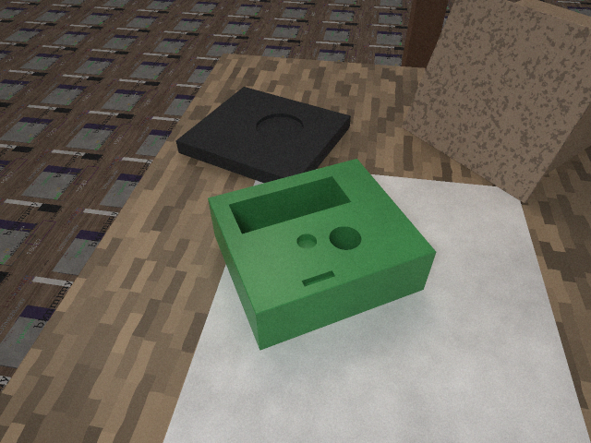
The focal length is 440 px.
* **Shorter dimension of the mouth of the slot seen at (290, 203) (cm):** 3 cm
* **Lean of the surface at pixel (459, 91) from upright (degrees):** 19 deg
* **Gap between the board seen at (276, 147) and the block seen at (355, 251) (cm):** 2 cm
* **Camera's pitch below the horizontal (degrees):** 45 deg
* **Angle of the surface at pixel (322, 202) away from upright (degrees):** 0 deg
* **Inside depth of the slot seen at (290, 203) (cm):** 3 cm
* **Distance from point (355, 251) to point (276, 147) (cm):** 16 cm
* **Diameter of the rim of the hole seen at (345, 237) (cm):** 2 cm
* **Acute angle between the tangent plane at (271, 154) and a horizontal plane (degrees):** 0 deg
